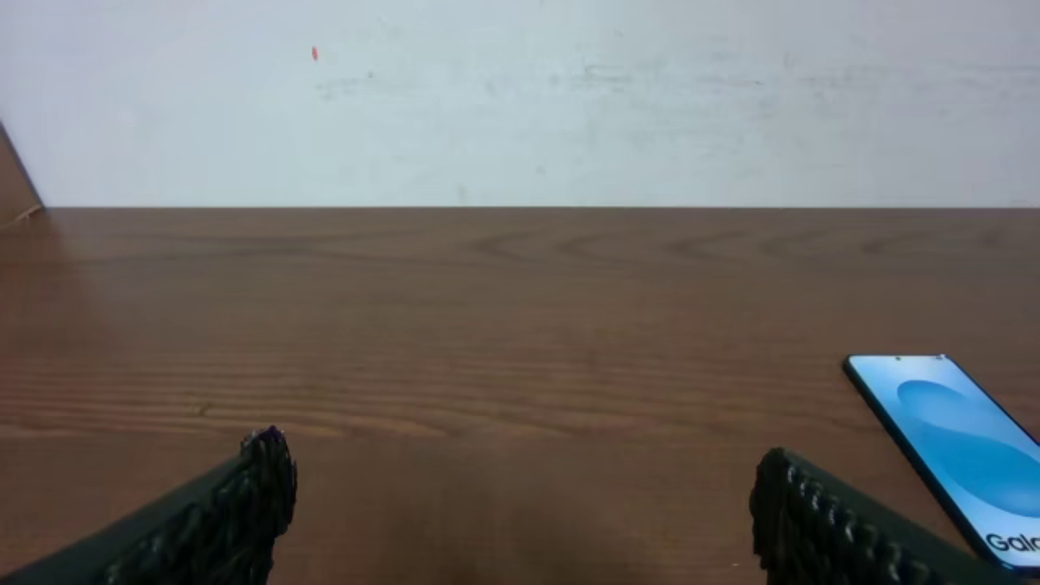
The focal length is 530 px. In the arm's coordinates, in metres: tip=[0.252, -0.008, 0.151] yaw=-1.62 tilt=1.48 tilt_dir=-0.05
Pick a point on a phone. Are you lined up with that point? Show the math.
Phone: at (972, 454)
Where the gripper would land if lowered vertically: below the picture
Error right in the picture ≈ 0.256 m
Error up in the picture ≈ 0.143 m
Picture right, in the arm's axes = (cos(yaw), sin(yaw)) = (cos(-1.62), sin(-1.62)) = (-0.049, -0.999)
Picture up, in the arm's axes = (-sin(yaw), cos(yaw)) = (0.999, -0.049)
Move = error right × picture right + error up × picture up = 0.256 × (-0.049, -0.999) + 0.143 × (0.999, -0.049) = (0.130, -0.263) m
Target = tip + move = (0.252, -0.008) + (0.130, -0.263) = (0.382, -0.271) m
Length of the move = √(0.130² + (-0.263)²) = 0.293 m
Lined up (within 0.02 m)? 0.293 ≥ 0.02, so no
